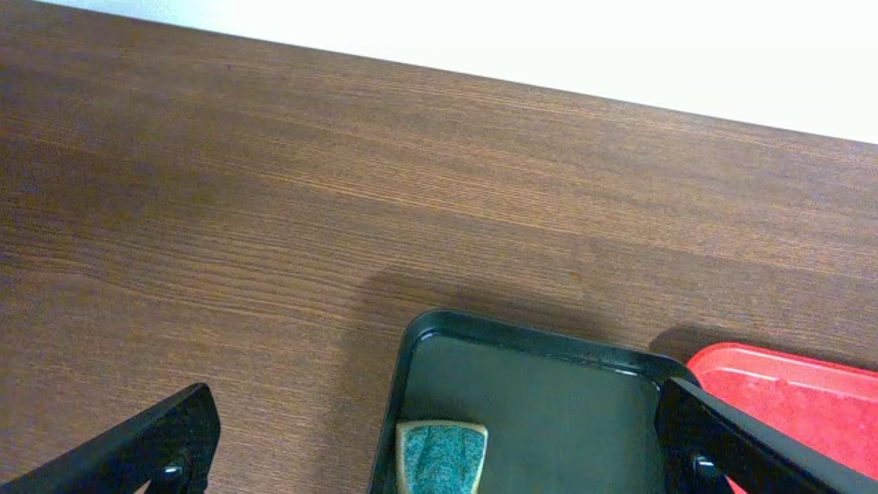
> left/right distance from the fingertips to the black tray at (559, 391)
Give it in inches. Tell me briefly.
Close to 3.2 inches right.
> How far away from the fingertips is the sponge in inches? Tell me briefly.
It's 7.2 inches.
> What is the remaining forward travel for the fingers to reach the black tray at (559, 391) in inches? Tell me briefly.
Still 6.2 inches.
